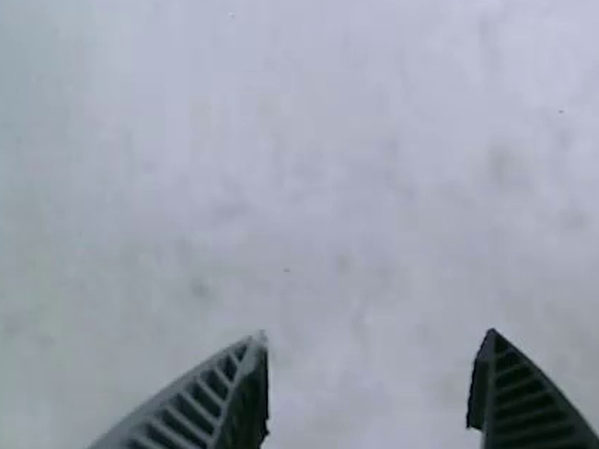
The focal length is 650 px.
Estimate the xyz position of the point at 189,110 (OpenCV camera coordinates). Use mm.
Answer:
(-27, -28, 161)

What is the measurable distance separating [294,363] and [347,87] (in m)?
0.068

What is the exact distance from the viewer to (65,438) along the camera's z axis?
158mm

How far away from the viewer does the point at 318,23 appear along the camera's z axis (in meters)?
0.160

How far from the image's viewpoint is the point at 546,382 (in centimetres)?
10.7

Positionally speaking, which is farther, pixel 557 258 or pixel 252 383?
pixel 557 258

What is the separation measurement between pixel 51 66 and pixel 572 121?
128mm

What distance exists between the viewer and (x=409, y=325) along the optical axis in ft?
0.510

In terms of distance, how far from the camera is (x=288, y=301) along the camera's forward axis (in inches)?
6.18

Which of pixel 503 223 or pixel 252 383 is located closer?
pixel 252 383

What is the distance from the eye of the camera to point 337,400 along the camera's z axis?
15.5cm

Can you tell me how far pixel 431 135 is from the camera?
15.8cm

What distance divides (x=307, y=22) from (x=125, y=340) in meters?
0.089

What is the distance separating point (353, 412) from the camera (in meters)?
0.155

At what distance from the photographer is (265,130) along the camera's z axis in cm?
16.0

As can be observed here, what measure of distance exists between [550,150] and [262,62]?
0.072 m

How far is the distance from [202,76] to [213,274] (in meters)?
0.049

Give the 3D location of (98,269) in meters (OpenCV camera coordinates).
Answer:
(-0.049, 0.011, 0.160)

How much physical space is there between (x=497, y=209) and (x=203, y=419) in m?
0.087

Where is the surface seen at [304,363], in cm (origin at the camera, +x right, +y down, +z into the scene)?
(0.1, 3.3, 15.6)
